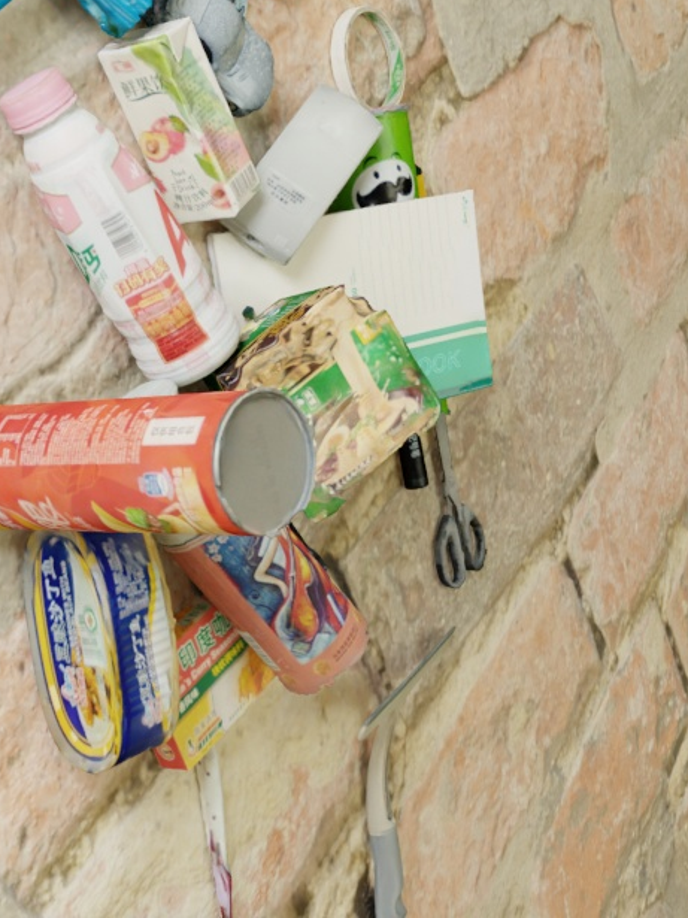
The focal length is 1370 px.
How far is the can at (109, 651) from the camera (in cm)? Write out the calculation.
Opposite edges: (85, 532), (111, 768)
Actual size ≈ 13.5 cm
Apparent size = √((111 − 85)² + (768 − 532)²) = 237 px
Distance from the camera = focal length × actual size ÷ apparent size = 1370 × 13.5 ÷ 237 = 78.0 cm
